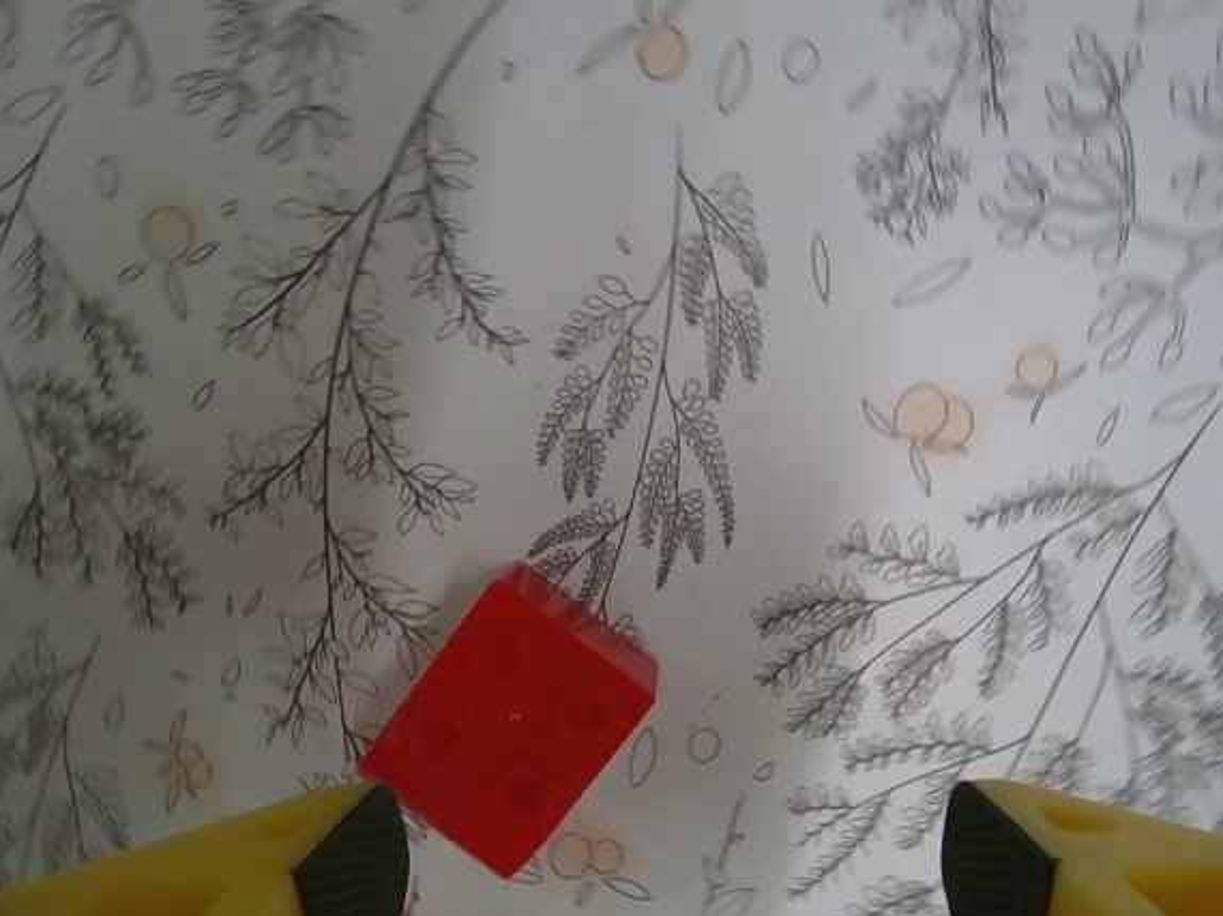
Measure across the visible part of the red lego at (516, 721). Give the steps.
Physical size ≈ 3.1 cm
Edges: (434, 661), (593, 779)
Size in the image = √((593 - 434)² + (779 - 661)²) = 198 px
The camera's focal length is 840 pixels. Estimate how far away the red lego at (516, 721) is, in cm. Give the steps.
Distance from the camera = focal length · physical size / size in the image = 840 · 3.1 / 198 = 13.2 cm
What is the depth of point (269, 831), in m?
0.079
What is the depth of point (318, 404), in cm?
14.5
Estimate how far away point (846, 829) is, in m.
0.150
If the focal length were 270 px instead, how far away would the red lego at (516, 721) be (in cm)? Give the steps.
Distance from the camera = focal length · physical size / size in the image = 270 · 3.1 / 198 = 4.2 cm
